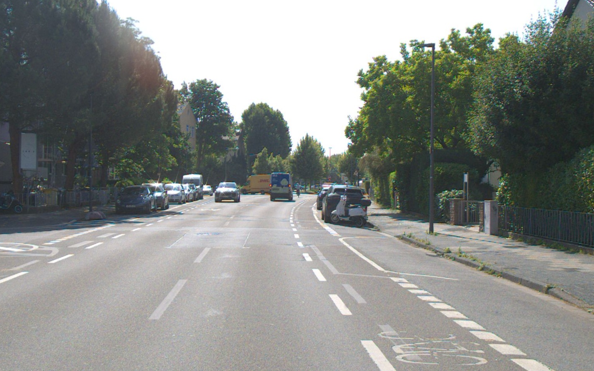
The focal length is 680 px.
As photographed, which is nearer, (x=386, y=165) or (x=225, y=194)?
(x=386, y=165)

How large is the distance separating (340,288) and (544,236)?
33.6 ft

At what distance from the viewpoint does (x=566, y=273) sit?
39.9 ft

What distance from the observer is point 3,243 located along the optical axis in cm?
1703

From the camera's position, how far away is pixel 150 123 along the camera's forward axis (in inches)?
1564

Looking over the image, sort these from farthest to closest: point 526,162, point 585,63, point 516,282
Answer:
1. point 526,162
2. point 585,63
3. point 516,282

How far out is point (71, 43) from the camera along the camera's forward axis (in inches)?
1196

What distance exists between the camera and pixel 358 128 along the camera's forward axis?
4113 centimetres

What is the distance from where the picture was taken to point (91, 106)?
34192 mm

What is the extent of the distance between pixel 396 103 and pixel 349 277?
2468 centimetres

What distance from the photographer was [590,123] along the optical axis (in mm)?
18823

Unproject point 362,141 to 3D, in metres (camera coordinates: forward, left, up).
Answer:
(40.26, -3.89, 2.48)

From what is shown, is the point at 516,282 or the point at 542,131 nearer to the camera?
the point at 516,282

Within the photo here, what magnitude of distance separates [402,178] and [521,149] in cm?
1791

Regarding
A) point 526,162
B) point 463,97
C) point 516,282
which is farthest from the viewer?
point 463,97

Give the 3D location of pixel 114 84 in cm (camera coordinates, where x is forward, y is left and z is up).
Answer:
(3541, 961, 508)

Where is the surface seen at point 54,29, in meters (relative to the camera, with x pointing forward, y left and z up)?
(30.28, 10.99, 6.74)

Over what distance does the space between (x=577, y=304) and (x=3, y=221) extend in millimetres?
22989

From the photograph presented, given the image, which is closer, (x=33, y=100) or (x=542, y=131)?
(x=542, y=131)

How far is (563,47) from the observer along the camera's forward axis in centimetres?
1977

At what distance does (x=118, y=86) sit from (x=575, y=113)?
23925mm

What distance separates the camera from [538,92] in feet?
63.2

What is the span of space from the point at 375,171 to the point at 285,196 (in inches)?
712
